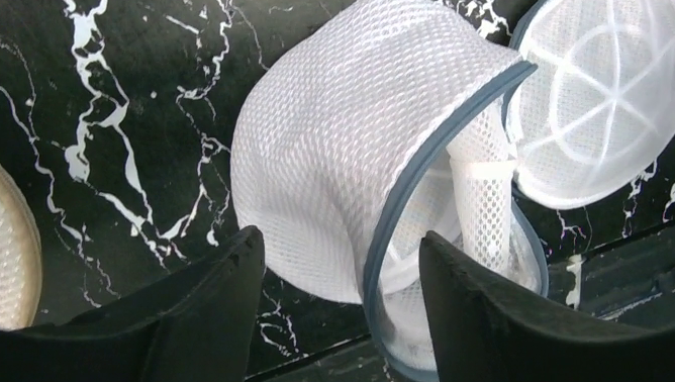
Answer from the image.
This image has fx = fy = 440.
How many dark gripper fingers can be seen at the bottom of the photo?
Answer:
Two
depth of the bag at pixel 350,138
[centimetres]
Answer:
14.6cm
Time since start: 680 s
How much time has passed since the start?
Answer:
680 s
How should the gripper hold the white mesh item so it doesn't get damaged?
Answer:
Gently, by its edging
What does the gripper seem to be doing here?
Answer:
It seems to be picking up or moving a white mesh item with grey-blue trim.
